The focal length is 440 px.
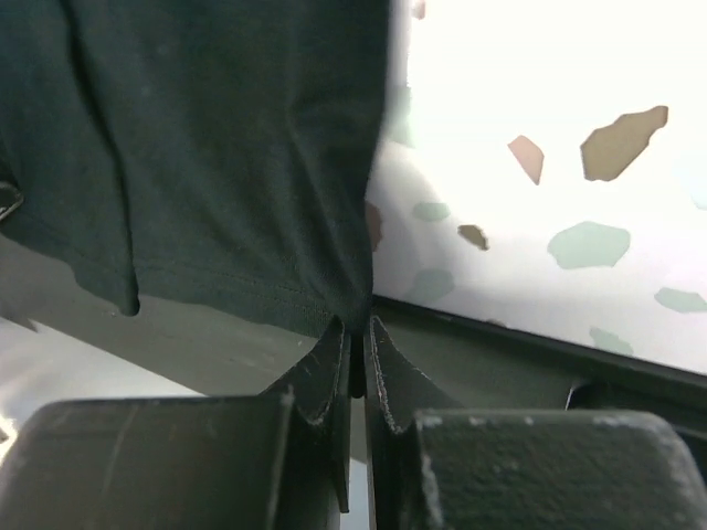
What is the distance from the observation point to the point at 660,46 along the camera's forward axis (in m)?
0.083

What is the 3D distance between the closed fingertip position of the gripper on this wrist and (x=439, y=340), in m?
0.030

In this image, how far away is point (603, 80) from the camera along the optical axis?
0.298 feet

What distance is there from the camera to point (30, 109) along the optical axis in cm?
18.5

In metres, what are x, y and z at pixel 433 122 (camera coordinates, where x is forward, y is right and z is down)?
(0.113, 0.019, -0.039)

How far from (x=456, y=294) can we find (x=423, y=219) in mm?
28

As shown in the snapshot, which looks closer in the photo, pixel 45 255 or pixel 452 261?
pixel 452 261

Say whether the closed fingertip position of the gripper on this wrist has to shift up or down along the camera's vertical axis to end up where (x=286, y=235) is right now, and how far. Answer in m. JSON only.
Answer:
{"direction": "up", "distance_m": 0.030}

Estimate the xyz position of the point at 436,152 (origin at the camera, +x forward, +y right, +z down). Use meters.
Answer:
(0.118, 0.020, -0.032)

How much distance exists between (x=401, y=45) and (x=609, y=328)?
96 millimetres

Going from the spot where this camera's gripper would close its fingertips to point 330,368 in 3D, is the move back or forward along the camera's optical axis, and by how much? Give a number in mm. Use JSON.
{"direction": "back", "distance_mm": 54}

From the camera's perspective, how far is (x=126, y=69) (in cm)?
14.8

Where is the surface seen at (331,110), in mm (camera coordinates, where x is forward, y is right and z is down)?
(121, -8, -45)

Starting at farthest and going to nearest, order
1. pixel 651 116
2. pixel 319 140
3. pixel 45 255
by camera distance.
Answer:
pixel 45 255 > pixel 319 140 > pixel 651 116

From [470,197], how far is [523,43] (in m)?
0.040

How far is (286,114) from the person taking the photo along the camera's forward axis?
0.418ft

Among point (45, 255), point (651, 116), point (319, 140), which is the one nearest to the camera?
point (651, 116)

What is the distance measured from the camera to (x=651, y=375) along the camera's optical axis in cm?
12.4

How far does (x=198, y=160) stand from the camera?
15.3 centimetres

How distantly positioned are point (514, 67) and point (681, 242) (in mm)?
58

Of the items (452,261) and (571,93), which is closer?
(571,93)

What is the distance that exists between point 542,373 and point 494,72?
0.094m

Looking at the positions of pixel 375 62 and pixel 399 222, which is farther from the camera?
pixel 399 222

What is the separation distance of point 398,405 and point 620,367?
8.8cm

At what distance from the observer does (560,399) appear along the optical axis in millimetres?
142

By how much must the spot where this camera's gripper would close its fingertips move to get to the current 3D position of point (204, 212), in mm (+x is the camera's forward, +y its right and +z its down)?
(18, -59, -41)

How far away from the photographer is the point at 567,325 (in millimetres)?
130
